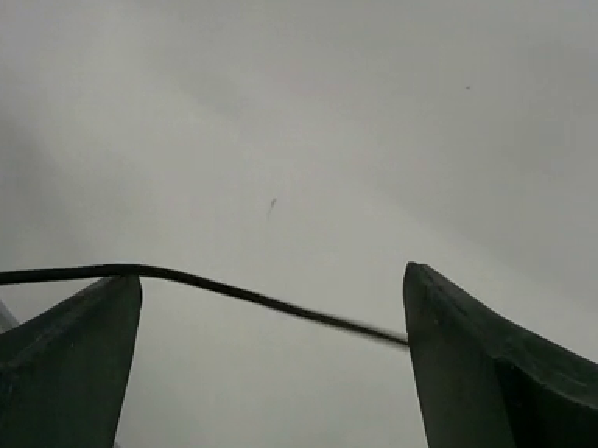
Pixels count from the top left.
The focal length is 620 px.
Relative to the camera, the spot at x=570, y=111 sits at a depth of 30.5 centimetres.
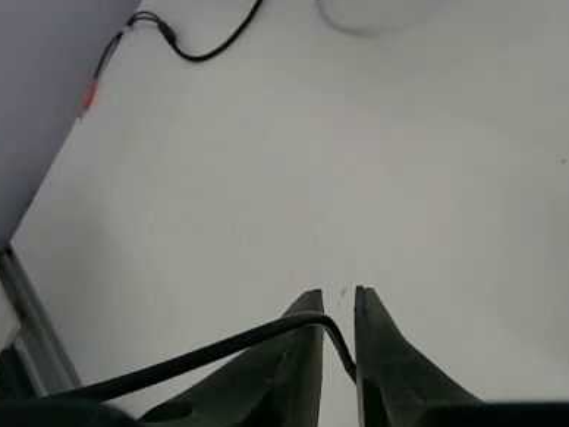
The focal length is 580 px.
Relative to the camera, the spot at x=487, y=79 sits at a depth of 29.3 centimetres.
